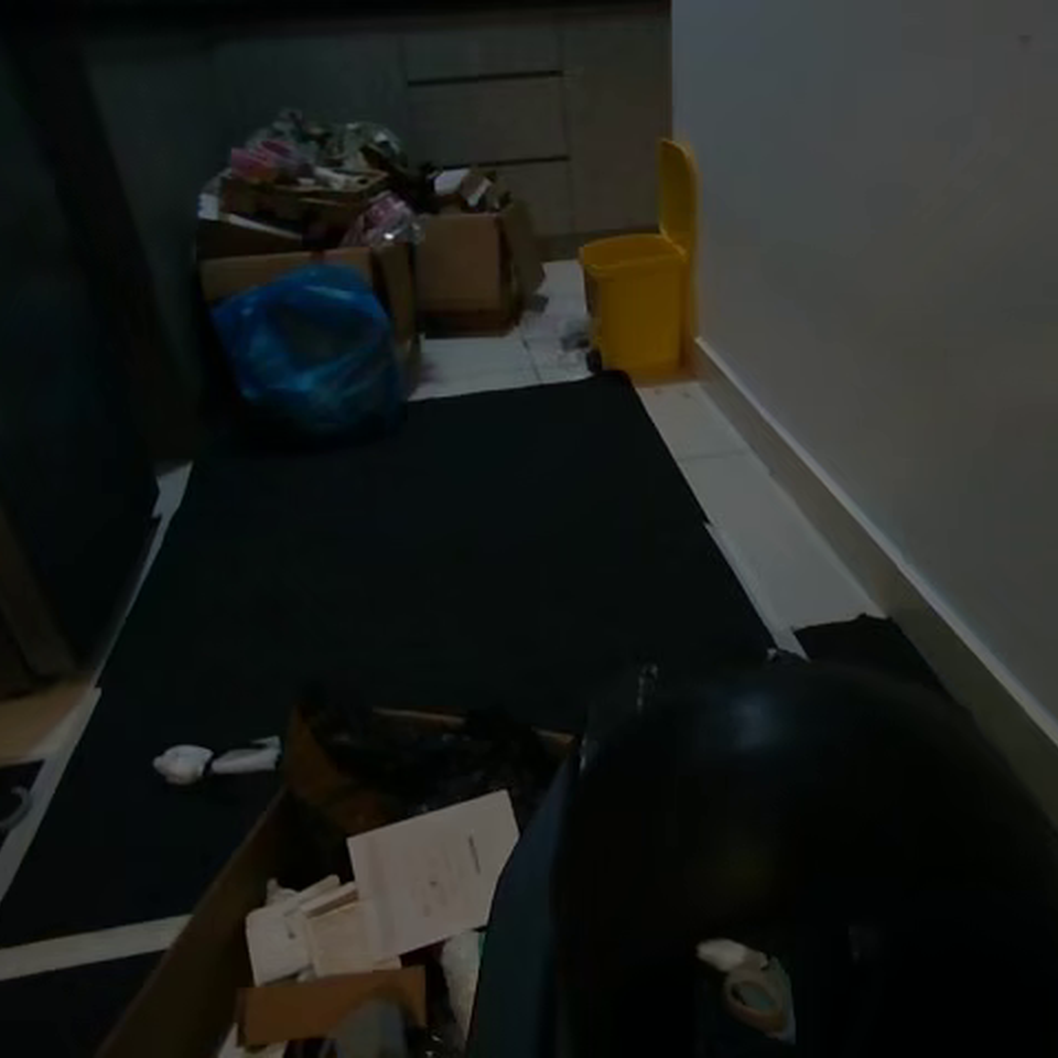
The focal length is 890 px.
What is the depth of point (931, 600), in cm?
103.8
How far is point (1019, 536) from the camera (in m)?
0.872
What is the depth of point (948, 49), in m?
0.874
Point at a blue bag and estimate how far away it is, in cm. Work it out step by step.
Pixel: (338, 364)
Opposite edges: (239, 386), (390, 330)
Size in pixels = √((390 − 239)² + (386 − 330)²) = 161 px
Real size ≈ 28.8 cm
Depth = focal length × real size / size in pixels = 890 × 28.8 / 161 = 159.2 cm
